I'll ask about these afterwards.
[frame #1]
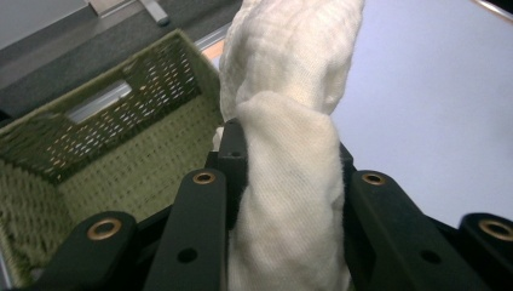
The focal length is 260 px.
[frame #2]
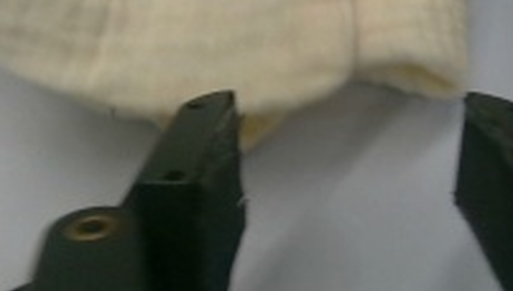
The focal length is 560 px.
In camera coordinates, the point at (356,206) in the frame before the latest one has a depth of 0.072 meters.
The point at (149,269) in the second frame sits 0.080 meters from the camera.
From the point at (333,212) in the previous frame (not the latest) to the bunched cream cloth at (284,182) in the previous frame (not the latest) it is 0.018 meters.
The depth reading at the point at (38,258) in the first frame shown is 0.251 meters.
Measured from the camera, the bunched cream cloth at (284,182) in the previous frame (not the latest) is 0.076 meters away.
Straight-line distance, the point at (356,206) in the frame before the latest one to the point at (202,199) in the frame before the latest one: 0.042 meters.
